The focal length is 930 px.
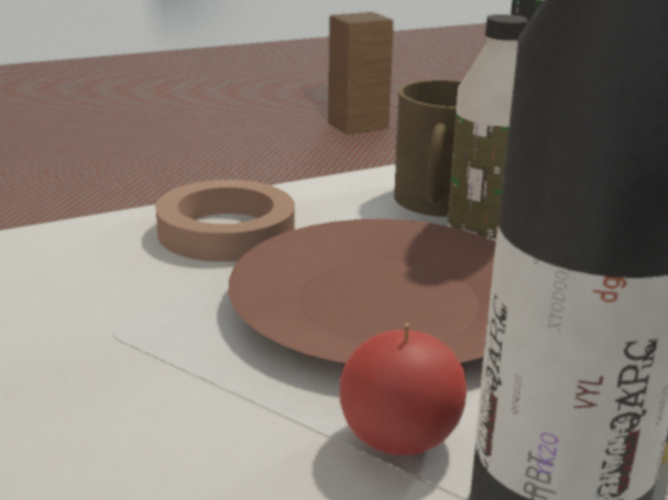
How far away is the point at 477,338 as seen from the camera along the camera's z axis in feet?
1.929

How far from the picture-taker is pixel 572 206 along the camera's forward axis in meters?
0.345

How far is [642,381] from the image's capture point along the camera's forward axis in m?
0.372

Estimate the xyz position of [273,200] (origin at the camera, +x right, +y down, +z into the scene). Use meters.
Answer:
(-0.049, -0.040, 0.759)

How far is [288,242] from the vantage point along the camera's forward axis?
70.5 cm

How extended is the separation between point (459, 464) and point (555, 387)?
12.9 centimetres

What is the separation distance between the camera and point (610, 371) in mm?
367

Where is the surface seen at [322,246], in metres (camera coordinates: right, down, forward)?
(-0.009, -0.002, 0.710)

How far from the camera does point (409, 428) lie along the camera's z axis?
46.4 cm

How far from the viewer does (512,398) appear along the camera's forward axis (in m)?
0.394

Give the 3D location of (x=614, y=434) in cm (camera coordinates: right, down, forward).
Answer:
(11.8, 7.8, 38.1)

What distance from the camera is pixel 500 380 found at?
1.313 ft

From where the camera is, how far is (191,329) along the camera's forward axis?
2.021ft
